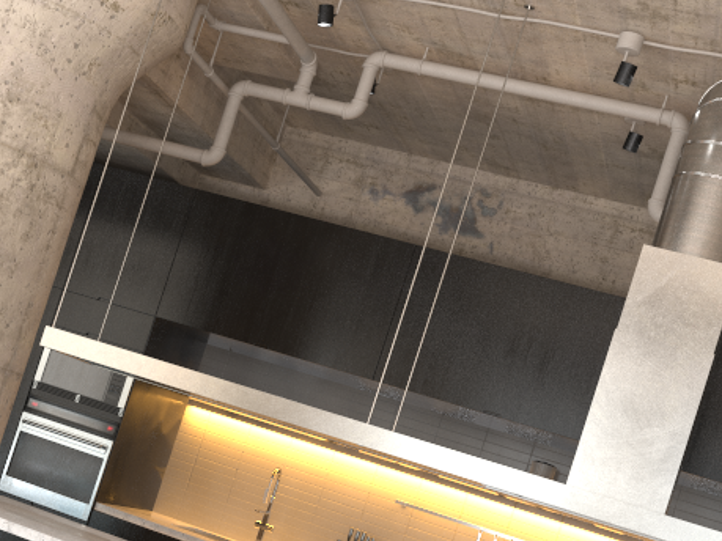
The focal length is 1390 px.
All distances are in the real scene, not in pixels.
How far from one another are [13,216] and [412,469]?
3832mm

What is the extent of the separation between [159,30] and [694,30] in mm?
2349

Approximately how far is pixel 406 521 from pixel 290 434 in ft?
3.21

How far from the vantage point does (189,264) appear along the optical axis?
8.69 m

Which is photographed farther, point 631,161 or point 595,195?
point 595,195

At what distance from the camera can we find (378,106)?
8716mm

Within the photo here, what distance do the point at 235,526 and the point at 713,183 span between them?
4.73m

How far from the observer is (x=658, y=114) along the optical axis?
6.99 m

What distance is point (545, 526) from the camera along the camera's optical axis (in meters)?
8.87

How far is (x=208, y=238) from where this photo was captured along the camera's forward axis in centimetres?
870

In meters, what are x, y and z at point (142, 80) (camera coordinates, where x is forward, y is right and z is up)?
(7.79, -1.22, 1.05)

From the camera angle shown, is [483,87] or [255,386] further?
[255,386]

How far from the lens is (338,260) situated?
27.9 ft

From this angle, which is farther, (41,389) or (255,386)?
(255,386)

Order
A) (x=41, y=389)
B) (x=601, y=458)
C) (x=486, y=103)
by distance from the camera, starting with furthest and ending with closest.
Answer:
(x=41, y=389)
(x=486, y=103)
(x=601, y=458)

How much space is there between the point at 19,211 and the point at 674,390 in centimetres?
291

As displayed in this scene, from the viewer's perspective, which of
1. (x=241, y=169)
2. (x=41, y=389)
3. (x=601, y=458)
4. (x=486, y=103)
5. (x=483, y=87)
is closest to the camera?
(x=601, y=458)

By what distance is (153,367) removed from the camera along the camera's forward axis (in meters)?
5.89

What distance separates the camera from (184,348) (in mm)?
9270

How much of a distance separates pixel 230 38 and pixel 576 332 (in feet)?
8.35

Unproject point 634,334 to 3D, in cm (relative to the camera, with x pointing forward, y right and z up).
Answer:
(556, 105, -25)

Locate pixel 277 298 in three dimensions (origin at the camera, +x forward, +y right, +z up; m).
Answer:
(8.52, -0.51, -0.17)

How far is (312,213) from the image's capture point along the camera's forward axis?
9689 millimetres
